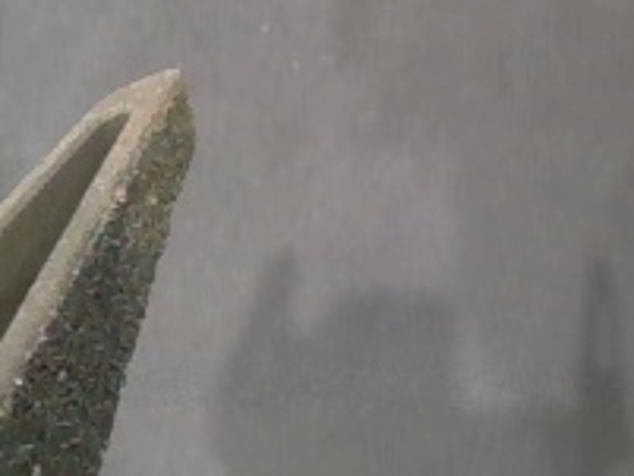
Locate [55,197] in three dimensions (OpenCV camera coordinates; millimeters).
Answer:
(-25, -4, 107)

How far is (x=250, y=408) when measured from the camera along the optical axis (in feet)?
1.115

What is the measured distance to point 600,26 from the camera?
1.103 ft

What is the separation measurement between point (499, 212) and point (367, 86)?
2.39 inches

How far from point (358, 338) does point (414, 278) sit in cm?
2.7

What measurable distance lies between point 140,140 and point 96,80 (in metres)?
0.238

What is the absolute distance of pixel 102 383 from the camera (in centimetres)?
10.6

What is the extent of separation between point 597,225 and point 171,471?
0.158 meters

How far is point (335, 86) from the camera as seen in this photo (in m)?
0.341

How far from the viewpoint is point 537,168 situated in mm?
336

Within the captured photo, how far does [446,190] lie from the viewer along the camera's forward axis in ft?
1.109

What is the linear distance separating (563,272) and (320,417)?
92 mm

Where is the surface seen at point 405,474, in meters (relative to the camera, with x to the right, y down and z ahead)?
(0.030, 0.076, 0.337)

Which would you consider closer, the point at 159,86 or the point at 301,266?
the point at 159,86

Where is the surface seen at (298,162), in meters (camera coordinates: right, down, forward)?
(-0.005, -0.025, 0.341)

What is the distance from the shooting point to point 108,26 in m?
0.345

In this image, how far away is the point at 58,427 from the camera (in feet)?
0.311

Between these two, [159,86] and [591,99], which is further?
[591,99]

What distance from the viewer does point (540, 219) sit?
1.103 ft
